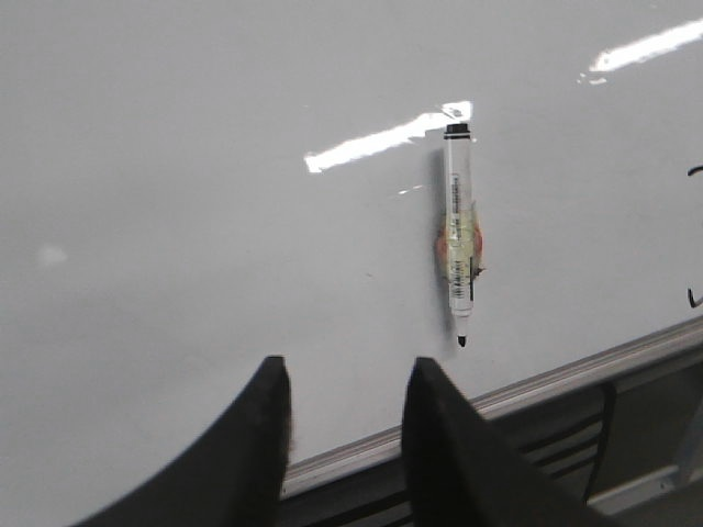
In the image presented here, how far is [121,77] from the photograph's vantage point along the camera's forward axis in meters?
0.31

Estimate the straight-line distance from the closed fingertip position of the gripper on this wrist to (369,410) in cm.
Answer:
25.1

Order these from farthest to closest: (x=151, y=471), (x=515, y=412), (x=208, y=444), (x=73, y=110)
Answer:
(x=515, y=412), (x=151, y=471), (x=73, y=110), (x=208, y=444)

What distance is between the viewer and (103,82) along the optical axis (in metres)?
0.31

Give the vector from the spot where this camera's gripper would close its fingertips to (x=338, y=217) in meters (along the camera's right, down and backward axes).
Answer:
(-0.008, -0.048, -0.220)

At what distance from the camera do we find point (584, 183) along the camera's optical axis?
14.00 inches

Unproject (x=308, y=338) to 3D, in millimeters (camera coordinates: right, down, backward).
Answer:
(-28, 62, -343)

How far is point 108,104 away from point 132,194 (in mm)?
52

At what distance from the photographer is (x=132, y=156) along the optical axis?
31.4 cm

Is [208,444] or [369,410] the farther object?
[369,410]

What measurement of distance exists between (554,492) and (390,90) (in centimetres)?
28.8

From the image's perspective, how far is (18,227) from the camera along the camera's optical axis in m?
0.31

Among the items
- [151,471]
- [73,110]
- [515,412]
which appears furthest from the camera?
[515,412]

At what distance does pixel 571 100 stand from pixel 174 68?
0.800ft

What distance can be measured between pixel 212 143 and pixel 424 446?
26.0cm

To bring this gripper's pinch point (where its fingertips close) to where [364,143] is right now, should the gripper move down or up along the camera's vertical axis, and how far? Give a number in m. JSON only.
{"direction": "up", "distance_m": 0.093}

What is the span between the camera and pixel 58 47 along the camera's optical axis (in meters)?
0.30

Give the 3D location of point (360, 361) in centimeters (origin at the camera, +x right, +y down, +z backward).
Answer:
(0.6, 7.8, -35.0)

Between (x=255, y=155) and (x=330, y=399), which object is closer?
(x=255, y=155)

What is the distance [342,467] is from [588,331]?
189mm

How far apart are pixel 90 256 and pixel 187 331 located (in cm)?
7.0

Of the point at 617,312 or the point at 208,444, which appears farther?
the point at 617,312

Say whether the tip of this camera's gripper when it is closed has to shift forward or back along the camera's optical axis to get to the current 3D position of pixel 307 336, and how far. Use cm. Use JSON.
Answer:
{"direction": "forward", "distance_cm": 22.6}

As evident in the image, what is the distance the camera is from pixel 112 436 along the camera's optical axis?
0.33 meters

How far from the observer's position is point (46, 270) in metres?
0.32

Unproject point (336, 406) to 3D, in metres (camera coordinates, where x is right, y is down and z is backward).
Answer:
(-0.010, 0.107, -0.351)

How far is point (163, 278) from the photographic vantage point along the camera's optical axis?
32.5cm
